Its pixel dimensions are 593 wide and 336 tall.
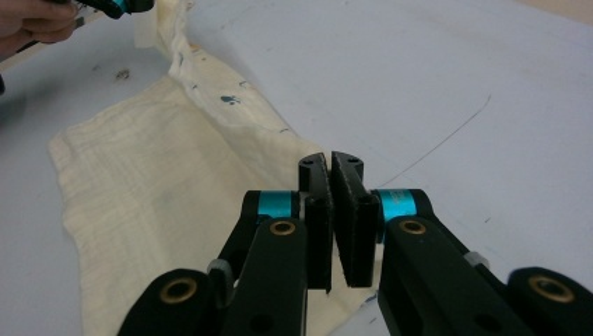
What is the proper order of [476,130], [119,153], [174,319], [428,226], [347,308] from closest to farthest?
[174,319], [428,226], [347,308], [476,130], [119,153]

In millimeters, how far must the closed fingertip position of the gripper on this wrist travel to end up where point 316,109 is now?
149

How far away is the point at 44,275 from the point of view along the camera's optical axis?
0.218 meters

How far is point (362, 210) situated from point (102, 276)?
0.207 metres

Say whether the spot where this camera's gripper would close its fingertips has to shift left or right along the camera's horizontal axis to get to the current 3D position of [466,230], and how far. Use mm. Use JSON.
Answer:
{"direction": "right", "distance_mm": 90}

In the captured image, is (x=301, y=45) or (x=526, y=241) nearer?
(x=526, y=241)

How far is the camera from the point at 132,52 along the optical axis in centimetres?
36.5

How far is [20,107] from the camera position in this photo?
1.155 ft

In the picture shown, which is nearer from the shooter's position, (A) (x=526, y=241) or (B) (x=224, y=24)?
(A) (x=526, y=241)

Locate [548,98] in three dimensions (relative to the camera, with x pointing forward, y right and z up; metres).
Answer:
(0.212, 0.177, 0.048)

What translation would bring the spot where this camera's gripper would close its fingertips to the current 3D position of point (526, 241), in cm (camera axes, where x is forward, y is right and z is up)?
(5.3, 11.7, -3.4)

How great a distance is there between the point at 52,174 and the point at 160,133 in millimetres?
106

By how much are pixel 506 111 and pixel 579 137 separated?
4.3cm

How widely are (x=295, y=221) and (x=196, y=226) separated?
0.522 ft

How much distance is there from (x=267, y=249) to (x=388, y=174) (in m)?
0.158

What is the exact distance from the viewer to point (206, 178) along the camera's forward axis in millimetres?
235

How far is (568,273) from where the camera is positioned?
15.3 cm

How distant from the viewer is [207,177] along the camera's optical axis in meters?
0.236

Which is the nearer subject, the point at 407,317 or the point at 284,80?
the point at 407,317

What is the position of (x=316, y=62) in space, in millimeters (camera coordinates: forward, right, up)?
(283, 19, 98)

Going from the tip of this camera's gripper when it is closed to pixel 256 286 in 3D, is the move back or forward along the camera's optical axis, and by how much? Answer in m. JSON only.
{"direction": "back", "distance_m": 0.059}

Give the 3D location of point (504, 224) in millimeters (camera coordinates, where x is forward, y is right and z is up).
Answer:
(172, 119, -33)

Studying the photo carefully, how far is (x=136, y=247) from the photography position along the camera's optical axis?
0.701ft

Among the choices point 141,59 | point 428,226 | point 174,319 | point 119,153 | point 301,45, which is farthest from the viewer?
point 141,59

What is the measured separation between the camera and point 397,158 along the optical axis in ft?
0.689

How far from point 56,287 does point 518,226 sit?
29.9cm

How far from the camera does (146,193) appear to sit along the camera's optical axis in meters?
0.239
